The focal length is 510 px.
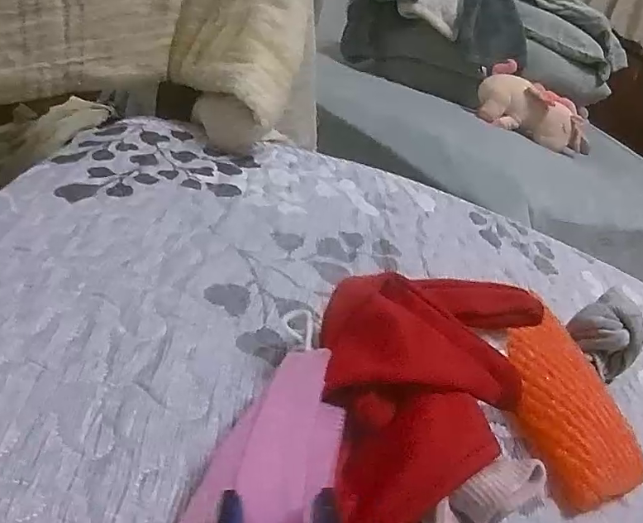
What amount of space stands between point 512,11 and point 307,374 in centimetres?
149.8

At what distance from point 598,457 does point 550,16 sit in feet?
4.938

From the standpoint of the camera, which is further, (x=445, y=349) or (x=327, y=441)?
(x=445, y=349)

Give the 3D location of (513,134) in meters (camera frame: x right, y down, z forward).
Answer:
(0.474, -0.332, 1.176)

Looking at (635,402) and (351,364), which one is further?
(635,402)

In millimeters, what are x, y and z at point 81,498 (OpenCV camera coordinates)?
(-77, 73, 135)

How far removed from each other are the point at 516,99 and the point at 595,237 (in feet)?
1.606

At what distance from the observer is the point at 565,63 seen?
4.264 ft

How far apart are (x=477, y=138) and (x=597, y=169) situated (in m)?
0.559

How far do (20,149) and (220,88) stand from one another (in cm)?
140.9

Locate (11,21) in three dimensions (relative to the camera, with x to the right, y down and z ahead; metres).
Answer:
(-0.240, -0.213, 0.325)

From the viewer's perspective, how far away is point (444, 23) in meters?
1.301

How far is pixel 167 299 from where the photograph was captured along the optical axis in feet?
0.758

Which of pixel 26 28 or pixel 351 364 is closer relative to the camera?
pixel 351 364

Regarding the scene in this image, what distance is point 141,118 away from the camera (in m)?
0.447

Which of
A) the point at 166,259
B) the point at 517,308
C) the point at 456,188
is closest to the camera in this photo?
the point at 517,308

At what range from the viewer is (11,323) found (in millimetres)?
191

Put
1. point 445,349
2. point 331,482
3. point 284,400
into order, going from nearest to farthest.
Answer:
point 331,482
point 284,400
point 445,349

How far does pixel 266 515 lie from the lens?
0.122 m

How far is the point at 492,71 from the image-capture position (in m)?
1.289

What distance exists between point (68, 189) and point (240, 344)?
0.173m

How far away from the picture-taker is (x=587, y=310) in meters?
0.273

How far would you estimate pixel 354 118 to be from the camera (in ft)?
2.956
